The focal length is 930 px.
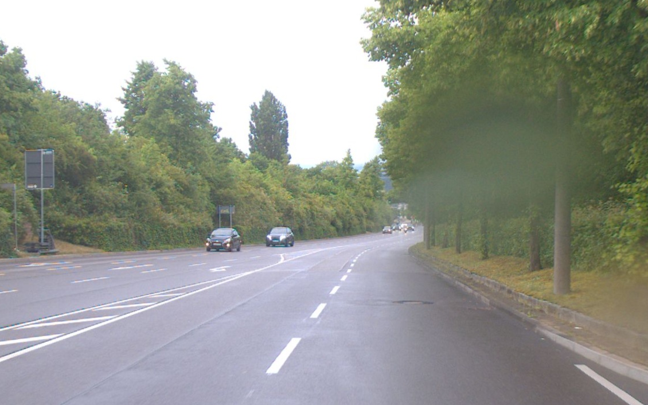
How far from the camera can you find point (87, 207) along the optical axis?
49.6 metres

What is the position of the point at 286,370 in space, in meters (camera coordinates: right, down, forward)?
(-0.39, 1.68, 9.71)

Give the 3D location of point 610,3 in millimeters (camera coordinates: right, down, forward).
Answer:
(3752, -2493, 11935)

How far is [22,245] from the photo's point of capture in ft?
138

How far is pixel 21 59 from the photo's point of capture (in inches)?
1856

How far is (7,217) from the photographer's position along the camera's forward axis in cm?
3690

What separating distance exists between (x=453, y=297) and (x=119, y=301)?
7.21m

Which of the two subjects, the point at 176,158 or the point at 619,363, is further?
the point at 176,158

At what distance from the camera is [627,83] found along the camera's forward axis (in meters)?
12.6

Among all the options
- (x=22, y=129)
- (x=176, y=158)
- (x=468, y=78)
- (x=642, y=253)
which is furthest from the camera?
(x=176, y=158)

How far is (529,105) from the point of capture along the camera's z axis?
21.4 metres

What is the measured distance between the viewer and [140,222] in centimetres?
5400

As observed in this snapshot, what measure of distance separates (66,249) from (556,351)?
36.5m

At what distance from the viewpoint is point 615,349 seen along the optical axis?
33.6ft

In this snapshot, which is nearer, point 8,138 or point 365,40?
point 365,40

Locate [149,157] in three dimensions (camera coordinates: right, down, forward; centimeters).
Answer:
(-1266, -313, 6890)

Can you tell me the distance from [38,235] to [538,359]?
34.5m

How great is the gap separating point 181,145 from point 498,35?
6063 centimetres

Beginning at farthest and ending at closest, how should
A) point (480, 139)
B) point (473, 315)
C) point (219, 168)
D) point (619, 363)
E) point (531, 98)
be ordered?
1. point (219, 168)
2. point (480, 139)
3. point (531, 98)
4. point (473, 315)
5. point (619, 363)

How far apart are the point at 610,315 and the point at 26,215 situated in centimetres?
3444

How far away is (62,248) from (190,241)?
61.0 feet

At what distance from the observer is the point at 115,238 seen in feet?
162

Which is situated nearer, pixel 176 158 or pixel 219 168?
pixel 176 158
